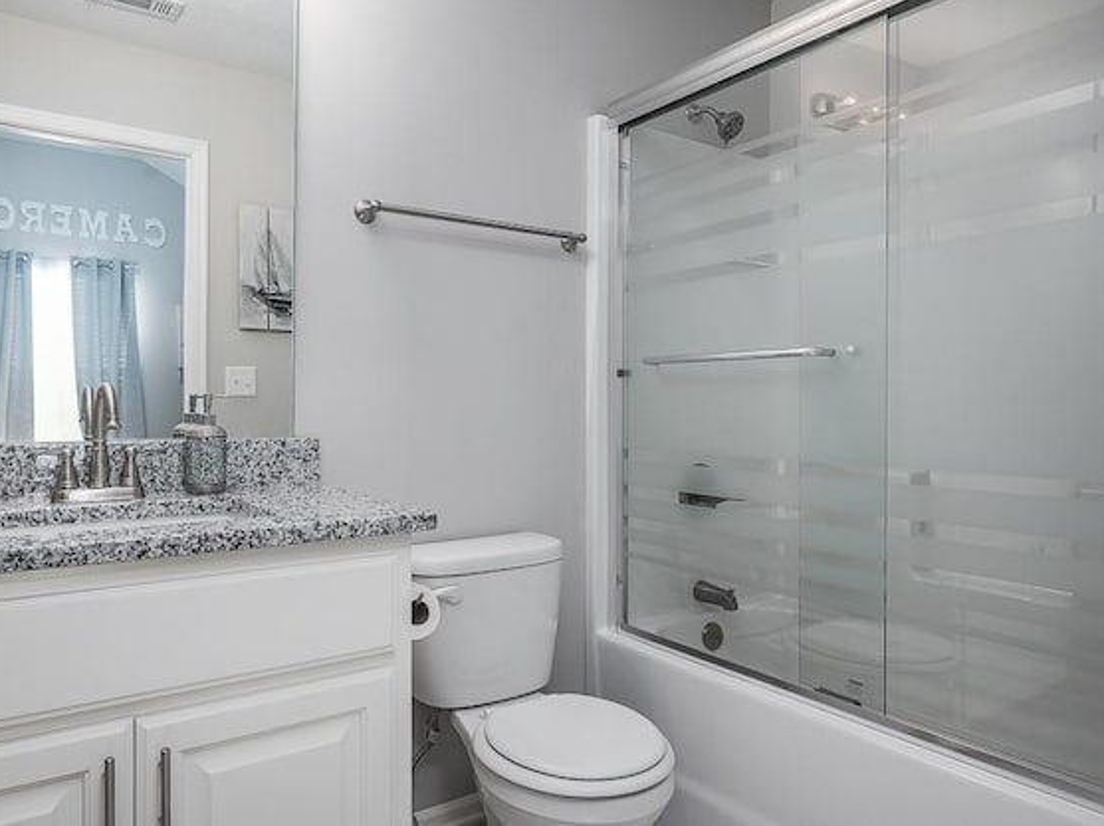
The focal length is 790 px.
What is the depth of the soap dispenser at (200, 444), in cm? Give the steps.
Opposite edges: (192, 393), (210, 495)
Real span ≈ 20.1 cm
Apparent span = sqrt((210 - 192)^2 + (495 - 393)^2) = 104 px
Depth = focal length * real span / apparent span = 790 * 20.1 / 104 = 152.7 cm
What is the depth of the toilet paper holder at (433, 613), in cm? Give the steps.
Opposite edges: (419, 585), (419, 641)
Real span ≈ 11.0 cm
Apparent span = 641 - 585 = 56 px
Depth = focal length * real span / apparent span = 790 * 11.0 / 56 = 155.2 cm
